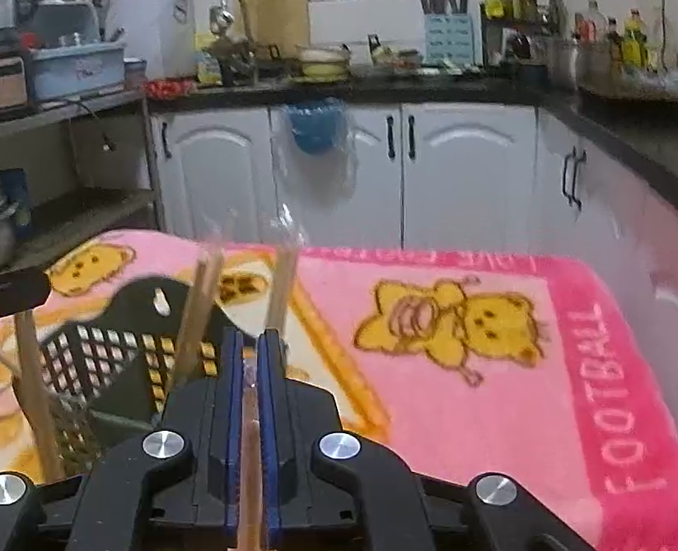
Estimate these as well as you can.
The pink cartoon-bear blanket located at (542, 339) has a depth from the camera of 0.521 m.
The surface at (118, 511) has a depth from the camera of 0.063 m.
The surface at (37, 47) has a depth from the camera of 1.196 m.
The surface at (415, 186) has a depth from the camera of 1.505 m.
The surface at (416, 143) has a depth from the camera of 1.447 m.
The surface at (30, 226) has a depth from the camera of 1.312 m.
